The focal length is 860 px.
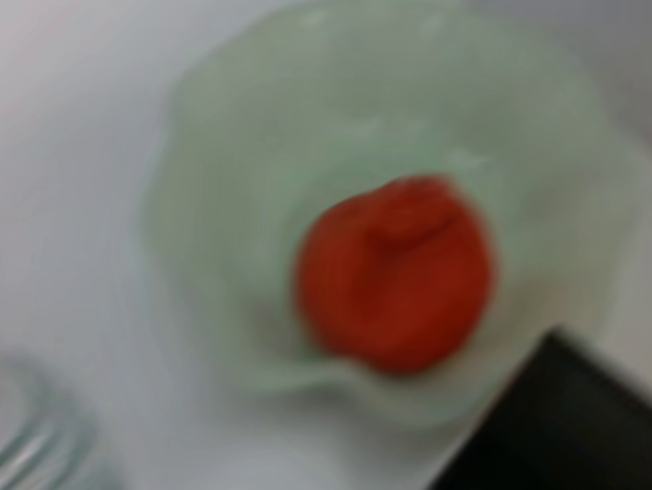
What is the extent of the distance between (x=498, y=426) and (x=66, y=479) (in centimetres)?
14.5

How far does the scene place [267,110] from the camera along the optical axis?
421mm

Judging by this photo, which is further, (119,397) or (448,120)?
(448,120)

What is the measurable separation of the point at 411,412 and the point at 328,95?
0.177 m

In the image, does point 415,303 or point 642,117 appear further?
point 642,117

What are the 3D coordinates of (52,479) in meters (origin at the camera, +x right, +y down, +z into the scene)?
(-0.072, 0.062, 0.238)

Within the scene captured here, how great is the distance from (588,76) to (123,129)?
244 mm

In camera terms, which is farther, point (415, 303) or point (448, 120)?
point (448, 120)

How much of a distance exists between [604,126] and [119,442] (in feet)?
0.897

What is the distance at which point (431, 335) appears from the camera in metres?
0.350

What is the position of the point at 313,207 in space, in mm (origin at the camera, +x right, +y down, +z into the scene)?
(-6, -18, 426)

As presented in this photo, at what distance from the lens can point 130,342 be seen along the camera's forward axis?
0.389 meters

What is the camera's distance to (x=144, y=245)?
40.7 cm

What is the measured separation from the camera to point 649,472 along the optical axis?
0.284 m

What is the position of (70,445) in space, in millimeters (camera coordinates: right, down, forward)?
(-69, 54, 243)

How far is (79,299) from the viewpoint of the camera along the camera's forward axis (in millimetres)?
399

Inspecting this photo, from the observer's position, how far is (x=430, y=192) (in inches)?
13.83

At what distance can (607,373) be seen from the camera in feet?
0.911

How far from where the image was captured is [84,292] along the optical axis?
0.401 m

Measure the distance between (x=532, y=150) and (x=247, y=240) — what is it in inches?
6.06

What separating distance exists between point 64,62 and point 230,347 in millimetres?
192
